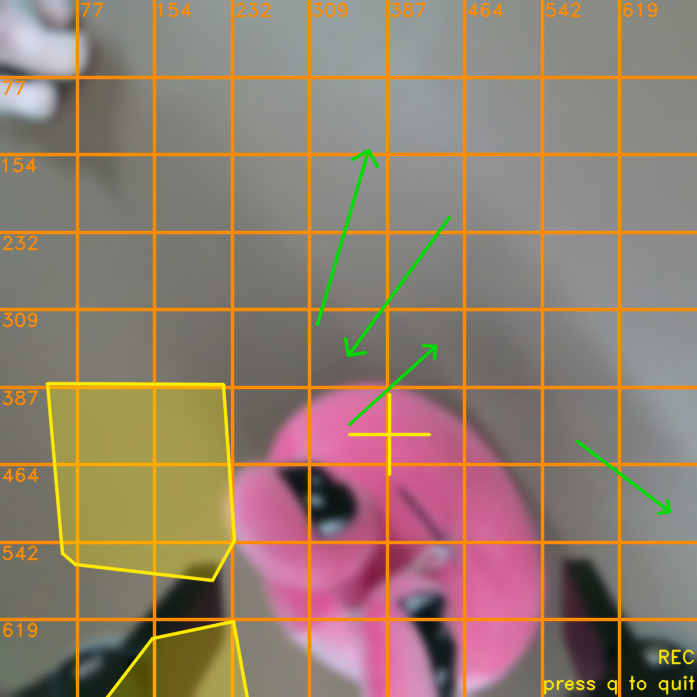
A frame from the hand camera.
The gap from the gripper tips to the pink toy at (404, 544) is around 9.8cm.
